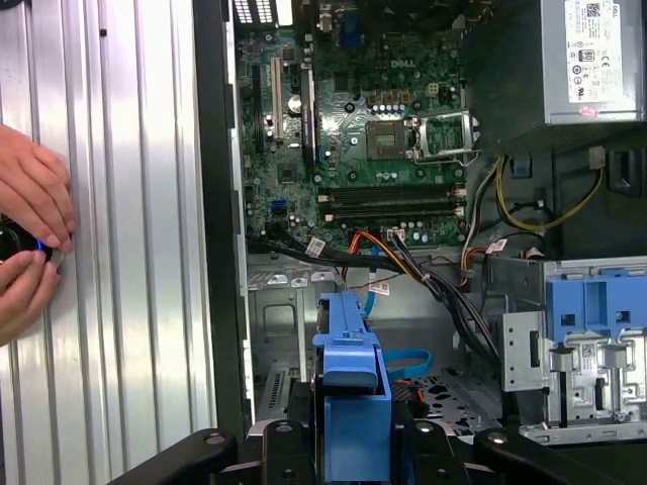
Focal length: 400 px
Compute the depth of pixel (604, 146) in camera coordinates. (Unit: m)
The z-distance from the camera to pixel (604, 146) is 0.362 m.
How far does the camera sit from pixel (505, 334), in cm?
Seen from the camera, pixel (505, 334) lies at a depth of 30.5 cm.
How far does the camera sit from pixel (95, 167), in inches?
Pixel (95, 167) is at a depth of 17.8 in.
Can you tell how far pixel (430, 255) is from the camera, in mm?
Pixel (430, 255) appears at a camera distance of 458 mm.
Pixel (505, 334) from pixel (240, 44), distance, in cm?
The actual distance between pixel (505, 334) and pixel (240, 44) is close to 39.0 cm.
